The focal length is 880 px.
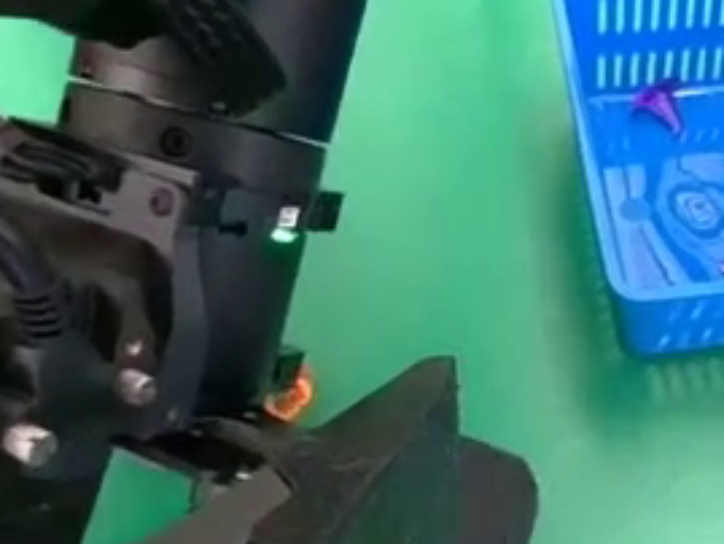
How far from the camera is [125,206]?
6.71 inches

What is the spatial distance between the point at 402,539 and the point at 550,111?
303 mm

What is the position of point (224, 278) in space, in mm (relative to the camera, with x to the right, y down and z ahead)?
(-26, 1, 186)

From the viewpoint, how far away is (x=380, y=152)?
1.177 feet

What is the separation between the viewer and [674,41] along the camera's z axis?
1.090ft

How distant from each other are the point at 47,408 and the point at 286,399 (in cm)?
14.1

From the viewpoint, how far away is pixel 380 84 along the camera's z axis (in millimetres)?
383

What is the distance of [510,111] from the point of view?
1.187 feet

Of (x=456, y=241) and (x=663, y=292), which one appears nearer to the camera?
(x=663, y=292)

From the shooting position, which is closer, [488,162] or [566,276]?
[566,276]

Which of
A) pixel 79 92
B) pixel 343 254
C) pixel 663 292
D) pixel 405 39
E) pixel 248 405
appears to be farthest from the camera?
pixel 405 39

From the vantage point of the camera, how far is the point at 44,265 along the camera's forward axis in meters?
0.145

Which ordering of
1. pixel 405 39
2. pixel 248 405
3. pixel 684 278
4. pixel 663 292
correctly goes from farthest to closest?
pixel 405 39 → pixel 684 278 → pixel 663 292 → pixel 248 405

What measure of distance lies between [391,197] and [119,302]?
0.195 meters

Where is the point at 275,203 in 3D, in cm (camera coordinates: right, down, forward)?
(-1.7, -1.5, 19.1)

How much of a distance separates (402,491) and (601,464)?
199mm

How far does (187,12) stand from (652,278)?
0.203 metres

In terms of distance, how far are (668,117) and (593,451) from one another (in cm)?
14.7

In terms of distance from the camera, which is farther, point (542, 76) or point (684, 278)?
point (542, 76)

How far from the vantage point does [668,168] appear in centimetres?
32.5

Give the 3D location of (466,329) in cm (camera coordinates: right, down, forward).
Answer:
(3.7, 2.0, 30.0)

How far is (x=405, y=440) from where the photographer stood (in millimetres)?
82

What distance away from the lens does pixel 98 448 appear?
16.8cm
